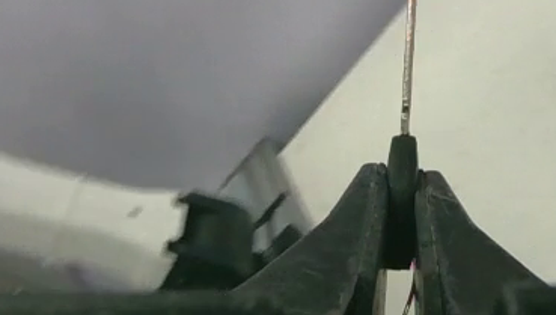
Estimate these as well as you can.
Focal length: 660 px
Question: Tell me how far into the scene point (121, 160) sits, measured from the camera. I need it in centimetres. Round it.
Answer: About 84 cm.

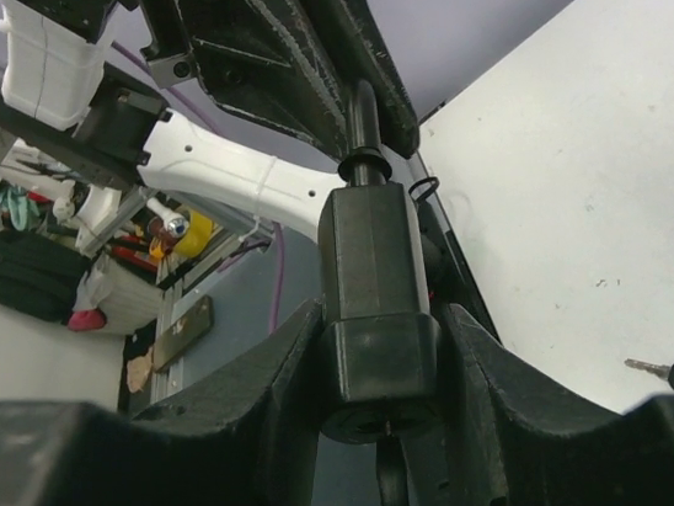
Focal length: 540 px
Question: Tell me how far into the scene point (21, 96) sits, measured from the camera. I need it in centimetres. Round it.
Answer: About 44 cm.

